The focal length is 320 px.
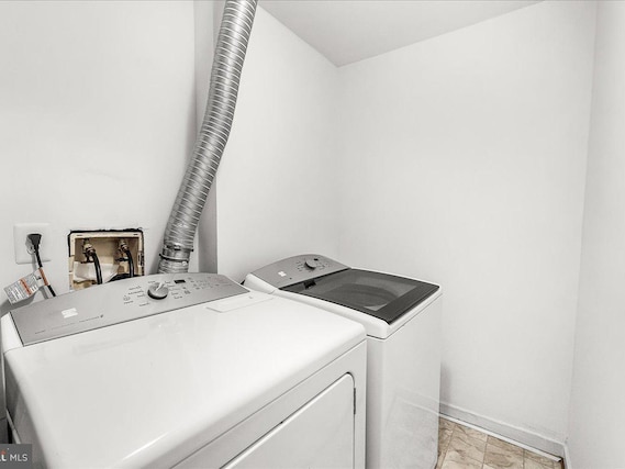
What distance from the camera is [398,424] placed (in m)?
1.09

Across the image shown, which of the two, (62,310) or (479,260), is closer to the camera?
(62,310)

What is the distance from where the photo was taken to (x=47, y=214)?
1038 mm

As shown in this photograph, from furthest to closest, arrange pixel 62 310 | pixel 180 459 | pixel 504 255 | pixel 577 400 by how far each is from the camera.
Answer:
pixel 504 255, pixel 577 400, pixel 62 310, pixel 180 459

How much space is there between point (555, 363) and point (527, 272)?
45cm

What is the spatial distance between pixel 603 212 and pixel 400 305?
2.61ft

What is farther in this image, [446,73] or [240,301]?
[446,73]

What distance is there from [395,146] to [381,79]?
425mm

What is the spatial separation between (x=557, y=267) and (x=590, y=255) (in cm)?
25

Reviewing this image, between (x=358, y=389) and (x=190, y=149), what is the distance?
1.19 meters

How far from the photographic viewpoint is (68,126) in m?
1.07

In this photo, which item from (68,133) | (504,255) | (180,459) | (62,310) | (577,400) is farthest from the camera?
(504,255)

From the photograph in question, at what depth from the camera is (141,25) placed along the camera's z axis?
125 cm

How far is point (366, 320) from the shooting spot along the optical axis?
100 centimetres

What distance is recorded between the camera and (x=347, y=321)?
96 centimetres

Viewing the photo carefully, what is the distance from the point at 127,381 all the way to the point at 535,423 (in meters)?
1.92

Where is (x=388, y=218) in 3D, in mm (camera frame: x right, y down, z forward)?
(467, -102, 2020)

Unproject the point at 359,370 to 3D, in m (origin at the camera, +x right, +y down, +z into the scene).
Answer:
(0.13, 0.39, 0.92)

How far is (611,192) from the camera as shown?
109cm

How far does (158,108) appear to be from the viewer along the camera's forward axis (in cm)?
132

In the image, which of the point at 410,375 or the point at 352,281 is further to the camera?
the point at 352,281

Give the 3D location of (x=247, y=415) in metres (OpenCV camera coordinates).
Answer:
(-0.12, 0.33, 0.58)

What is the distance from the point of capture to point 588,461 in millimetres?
1151
